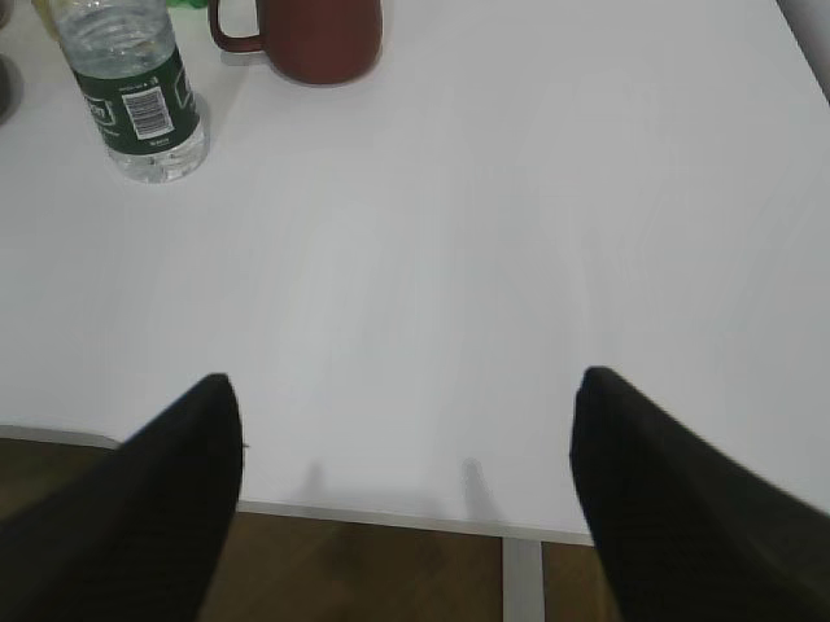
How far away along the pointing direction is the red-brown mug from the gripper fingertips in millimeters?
about 302 mm
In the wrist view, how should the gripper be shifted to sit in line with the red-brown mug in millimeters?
left: 47 mm; up: 49 mm
